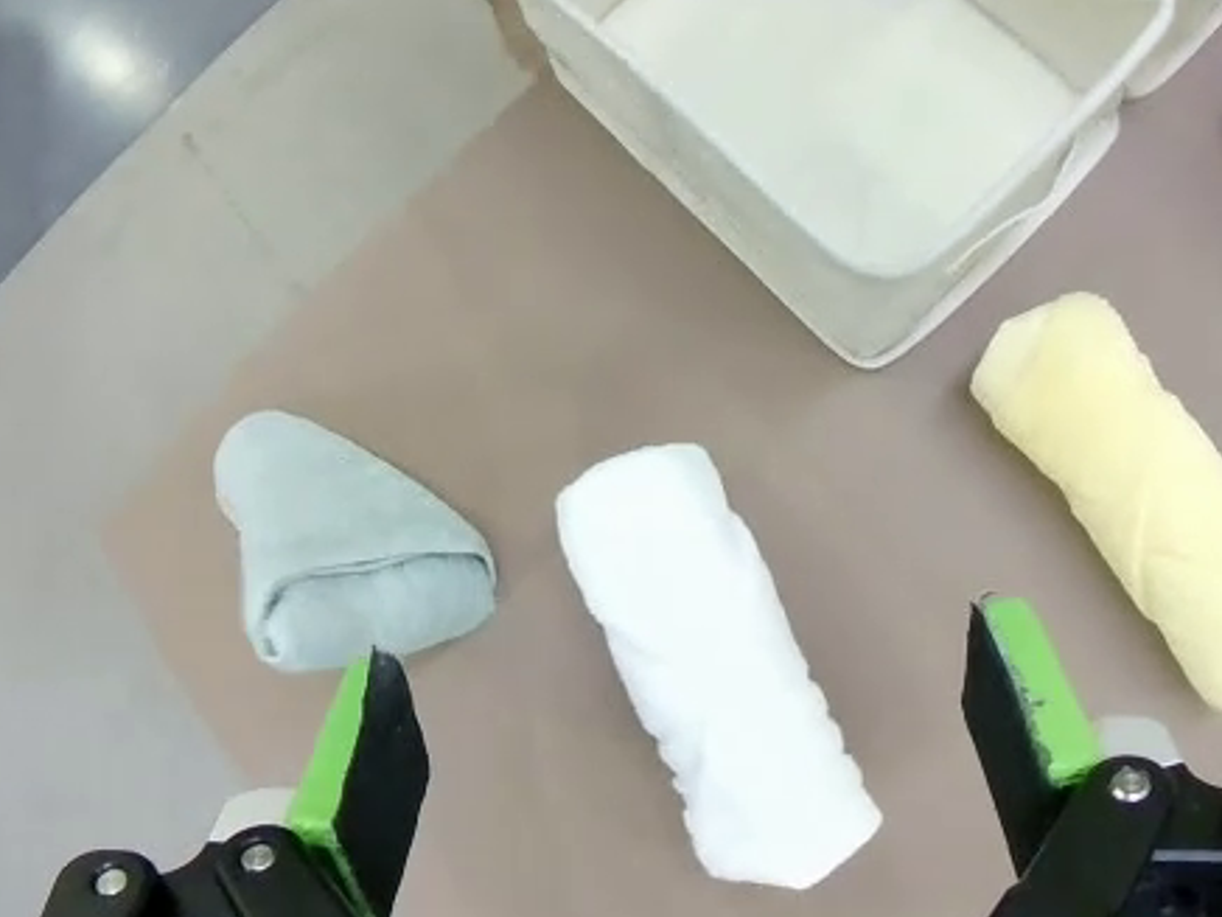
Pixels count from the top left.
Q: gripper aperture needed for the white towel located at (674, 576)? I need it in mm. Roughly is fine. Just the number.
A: 79
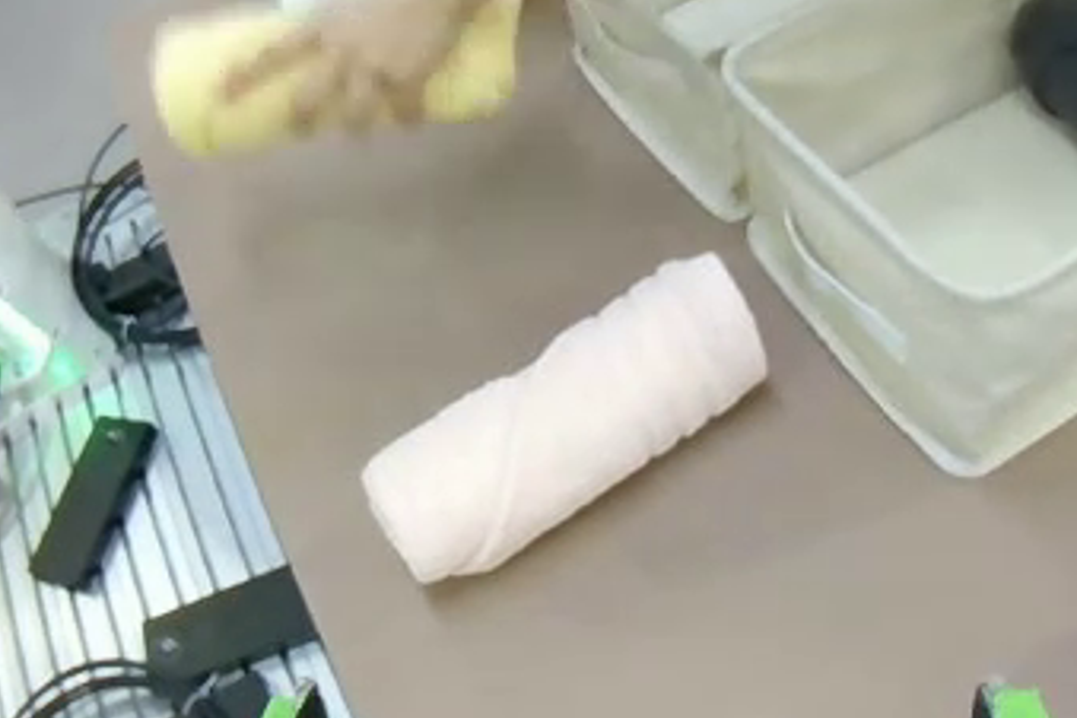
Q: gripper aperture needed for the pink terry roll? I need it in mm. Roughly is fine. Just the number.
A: 75
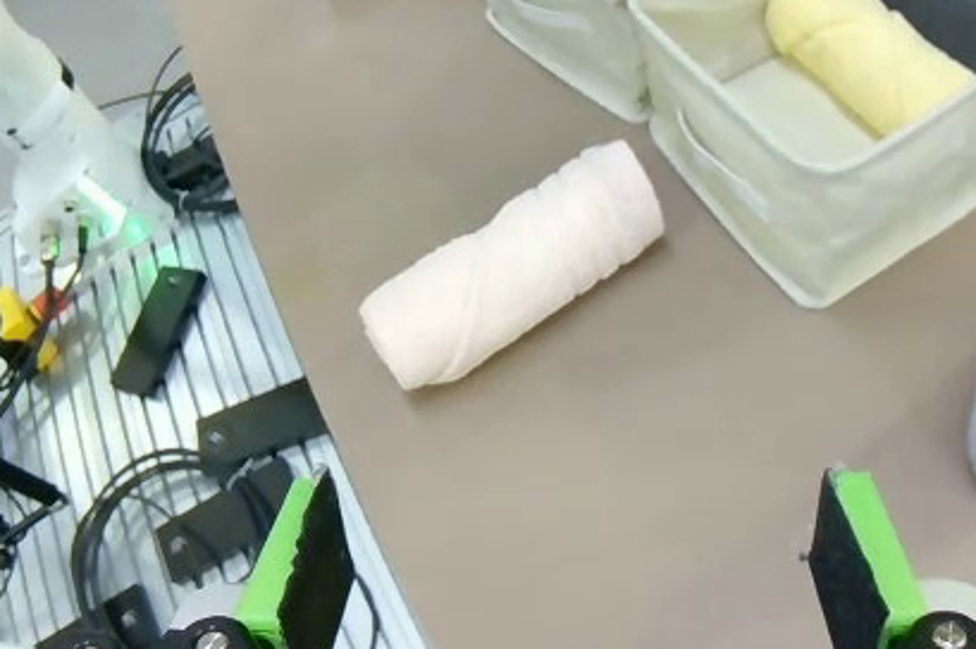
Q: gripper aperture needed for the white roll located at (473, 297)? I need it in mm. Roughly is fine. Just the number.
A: 73
